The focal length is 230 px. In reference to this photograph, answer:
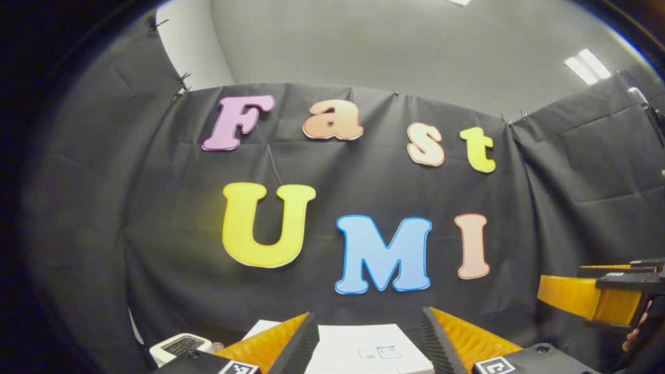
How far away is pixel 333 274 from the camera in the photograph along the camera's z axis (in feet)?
2.301

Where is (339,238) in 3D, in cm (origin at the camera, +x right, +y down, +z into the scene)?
(2.2, 20.4, 76.1)

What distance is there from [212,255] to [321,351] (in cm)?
51.1

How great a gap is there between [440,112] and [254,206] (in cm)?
106.3

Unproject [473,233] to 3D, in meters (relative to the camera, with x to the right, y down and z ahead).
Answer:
(0.588, 0.209, 0.781)

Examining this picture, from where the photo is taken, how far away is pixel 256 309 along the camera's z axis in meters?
0.615

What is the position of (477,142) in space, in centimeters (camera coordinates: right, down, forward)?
(75.6, -29.9, 99.1)

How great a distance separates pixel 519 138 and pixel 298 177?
4.279 feet

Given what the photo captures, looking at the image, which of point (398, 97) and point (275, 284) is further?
point (398, 97)

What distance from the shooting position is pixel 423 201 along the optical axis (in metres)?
0.843

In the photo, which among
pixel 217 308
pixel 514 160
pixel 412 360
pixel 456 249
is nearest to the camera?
pixel 412 360

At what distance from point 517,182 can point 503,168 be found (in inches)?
4.97

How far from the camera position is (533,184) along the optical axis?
822mm

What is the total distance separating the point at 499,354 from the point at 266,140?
0.976 metres

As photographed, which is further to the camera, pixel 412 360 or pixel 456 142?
pixel 456 142

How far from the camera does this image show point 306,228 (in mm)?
764

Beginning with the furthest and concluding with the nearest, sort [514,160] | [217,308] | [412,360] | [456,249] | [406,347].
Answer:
[514,160] > [456,249] > [217,308] > [406,347] > [412,360]

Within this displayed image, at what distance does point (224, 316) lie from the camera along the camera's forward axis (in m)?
0.582

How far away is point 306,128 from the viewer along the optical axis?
0.943 metres

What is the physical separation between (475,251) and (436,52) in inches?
74.20

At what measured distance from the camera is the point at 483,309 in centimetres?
63.2

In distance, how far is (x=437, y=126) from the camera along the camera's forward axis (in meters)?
1.026

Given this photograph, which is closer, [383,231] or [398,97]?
[383,231]
